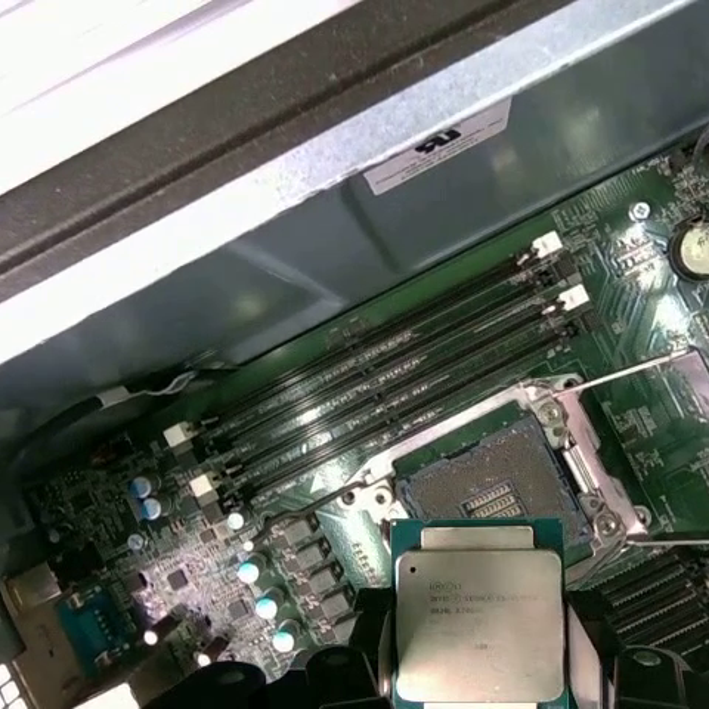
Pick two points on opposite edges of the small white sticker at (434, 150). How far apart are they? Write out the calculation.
Real size: about 3.0 cm
Edge pixels: (370, 184), (508, 111)
Size in the image = sqrt((508 - 370)^2 + (184 - 111)^2) = 156 px
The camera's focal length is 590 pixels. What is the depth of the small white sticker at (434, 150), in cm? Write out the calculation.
Depth = focal length * real size / size in the image = 590 * 3.0 / 156 = 11.3 cm
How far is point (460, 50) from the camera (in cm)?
7.2
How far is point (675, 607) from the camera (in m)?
0.21
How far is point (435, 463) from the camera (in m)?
0.22
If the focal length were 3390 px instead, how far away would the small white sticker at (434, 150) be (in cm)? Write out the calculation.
Depth = focal length * real size / size in the image = 3390 * 3.0 / 156 = 65.2 cm
